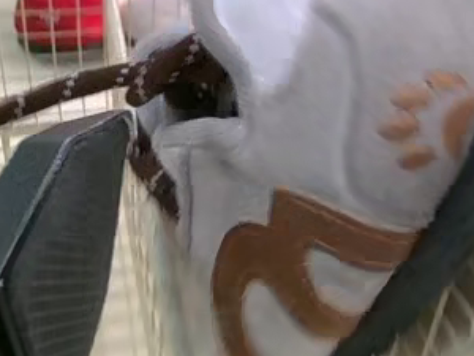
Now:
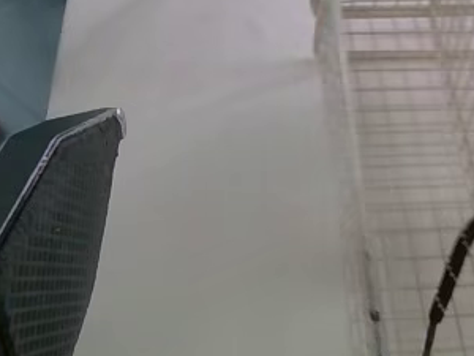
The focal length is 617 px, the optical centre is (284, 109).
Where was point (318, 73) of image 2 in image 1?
hidden
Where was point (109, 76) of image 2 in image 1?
out of view
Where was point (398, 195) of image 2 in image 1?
hidden
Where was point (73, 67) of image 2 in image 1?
out of view
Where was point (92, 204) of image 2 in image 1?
on the gripper
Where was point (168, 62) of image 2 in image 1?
out of view
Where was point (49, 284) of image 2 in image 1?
on the gripper
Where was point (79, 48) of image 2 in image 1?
out of view
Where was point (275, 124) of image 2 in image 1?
out of view
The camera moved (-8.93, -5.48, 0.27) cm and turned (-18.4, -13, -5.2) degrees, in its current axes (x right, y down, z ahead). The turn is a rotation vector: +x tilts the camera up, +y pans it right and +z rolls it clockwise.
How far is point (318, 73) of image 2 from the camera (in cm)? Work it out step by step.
Same point in image 1: hidden, so can't triangulate
Depth by eye ≈ 35.8 cm
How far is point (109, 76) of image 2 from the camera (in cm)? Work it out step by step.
Same point in image 1: out of view, so can't triangulate
Depth by eye ≈ 35.5 cm
